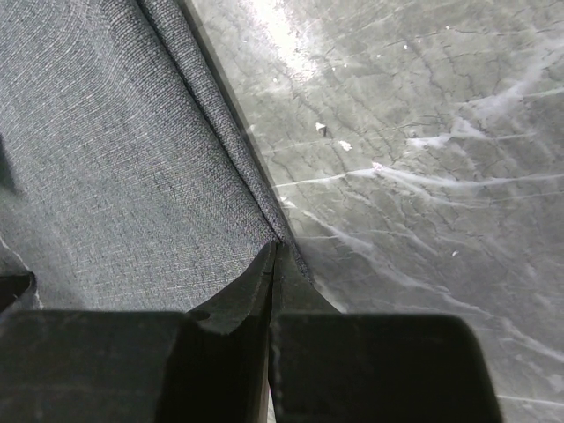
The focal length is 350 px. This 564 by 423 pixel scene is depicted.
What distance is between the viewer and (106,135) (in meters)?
0.174

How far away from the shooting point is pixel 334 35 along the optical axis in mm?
110

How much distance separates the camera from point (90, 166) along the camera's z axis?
188 millimetres

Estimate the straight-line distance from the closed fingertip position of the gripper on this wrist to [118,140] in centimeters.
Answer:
9.7

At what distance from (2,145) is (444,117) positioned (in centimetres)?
24.9

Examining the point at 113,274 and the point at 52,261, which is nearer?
the point at 113,274

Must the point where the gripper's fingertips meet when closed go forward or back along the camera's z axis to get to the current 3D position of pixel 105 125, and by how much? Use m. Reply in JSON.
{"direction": "forward", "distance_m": 0.022}

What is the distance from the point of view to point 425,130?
0.112 metres

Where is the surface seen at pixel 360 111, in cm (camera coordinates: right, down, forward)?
(2.4, -3.3, 11.7)

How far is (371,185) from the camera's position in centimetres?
12.7

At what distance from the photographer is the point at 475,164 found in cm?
11.0

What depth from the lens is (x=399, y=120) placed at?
11.3 cm

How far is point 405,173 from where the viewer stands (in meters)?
0.120

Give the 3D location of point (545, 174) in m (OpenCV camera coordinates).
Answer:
(0.077, -0.011, 0.103)

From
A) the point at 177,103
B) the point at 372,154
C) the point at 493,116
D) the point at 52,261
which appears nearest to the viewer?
the point at 493,116

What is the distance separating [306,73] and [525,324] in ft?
0.398

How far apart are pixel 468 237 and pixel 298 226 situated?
0.066 meters

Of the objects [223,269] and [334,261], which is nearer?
[334,261]

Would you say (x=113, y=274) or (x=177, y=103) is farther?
(x=113, y=274)

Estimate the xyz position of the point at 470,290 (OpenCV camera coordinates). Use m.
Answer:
(0.068, 0.030, 0.130)

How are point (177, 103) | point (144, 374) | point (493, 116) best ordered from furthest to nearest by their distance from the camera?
point (177, 103) → point (493, 116) → point (144, 374)

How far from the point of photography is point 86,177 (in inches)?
7.63

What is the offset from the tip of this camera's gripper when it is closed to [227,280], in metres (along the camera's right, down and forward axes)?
(-0.025, 0.017, 0.023)

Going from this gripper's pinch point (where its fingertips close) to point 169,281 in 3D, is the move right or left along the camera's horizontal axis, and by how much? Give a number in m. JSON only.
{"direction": "left", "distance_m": 0.061}

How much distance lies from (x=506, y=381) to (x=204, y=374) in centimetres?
14.9

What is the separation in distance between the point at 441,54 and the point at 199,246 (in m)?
0.132

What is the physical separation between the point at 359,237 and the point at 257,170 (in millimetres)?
50
